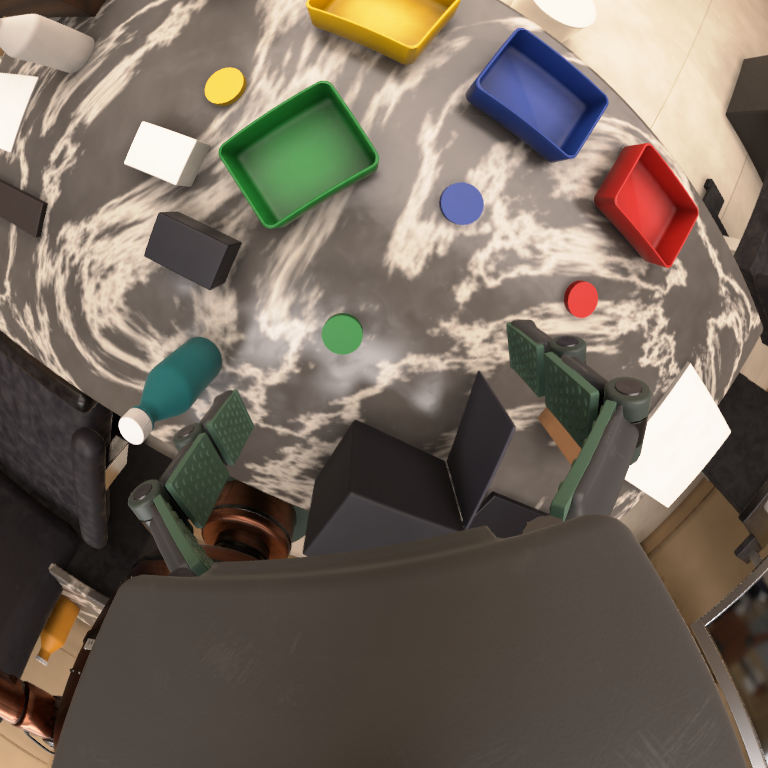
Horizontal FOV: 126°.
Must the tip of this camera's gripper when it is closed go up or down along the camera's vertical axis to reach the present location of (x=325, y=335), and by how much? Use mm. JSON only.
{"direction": "up", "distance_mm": 48}

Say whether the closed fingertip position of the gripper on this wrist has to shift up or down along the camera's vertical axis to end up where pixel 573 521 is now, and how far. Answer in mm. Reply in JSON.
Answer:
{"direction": "down", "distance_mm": 23}

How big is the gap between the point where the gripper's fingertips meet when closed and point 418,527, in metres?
0.224

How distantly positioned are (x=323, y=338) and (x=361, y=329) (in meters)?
0.042

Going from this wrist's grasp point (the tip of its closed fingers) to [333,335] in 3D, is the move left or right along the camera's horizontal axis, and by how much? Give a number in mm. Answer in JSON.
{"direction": "left", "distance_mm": 48}

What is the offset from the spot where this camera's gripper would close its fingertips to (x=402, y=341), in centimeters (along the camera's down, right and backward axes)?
(-4.4, 2.6, -21.2)

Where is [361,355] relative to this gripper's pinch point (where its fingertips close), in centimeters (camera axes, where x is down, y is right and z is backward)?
(-2.9, -1.9, -21.7)

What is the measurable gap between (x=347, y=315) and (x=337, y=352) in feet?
0.139

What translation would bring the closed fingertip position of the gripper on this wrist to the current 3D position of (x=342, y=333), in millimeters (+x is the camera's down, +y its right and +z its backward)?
(-50, -38, -195)

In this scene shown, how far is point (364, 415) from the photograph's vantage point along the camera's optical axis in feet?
1.386

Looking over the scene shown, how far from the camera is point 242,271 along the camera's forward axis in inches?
13.33

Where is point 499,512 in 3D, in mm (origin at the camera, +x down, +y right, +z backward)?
(199, 179, -498)

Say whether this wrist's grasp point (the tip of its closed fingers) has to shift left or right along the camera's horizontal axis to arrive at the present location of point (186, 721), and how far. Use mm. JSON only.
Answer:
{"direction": "left", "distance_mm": 19}

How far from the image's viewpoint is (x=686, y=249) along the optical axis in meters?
0.328

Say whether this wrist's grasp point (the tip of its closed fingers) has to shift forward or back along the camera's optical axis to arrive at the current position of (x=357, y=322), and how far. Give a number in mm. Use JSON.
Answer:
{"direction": "forward", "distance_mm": 190}

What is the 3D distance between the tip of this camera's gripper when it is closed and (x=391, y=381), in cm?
23.4

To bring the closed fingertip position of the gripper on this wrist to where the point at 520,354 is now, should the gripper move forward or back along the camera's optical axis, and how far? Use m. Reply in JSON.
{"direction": "back", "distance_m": 0.020}

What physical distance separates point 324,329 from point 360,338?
0.039 metres

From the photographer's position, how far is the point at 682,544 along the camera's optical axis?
166.2 cm

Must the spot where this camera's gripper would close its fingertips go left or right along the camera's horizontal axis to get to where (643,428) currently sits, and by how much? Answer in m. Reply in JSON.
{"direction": "right", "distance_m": 0.086}
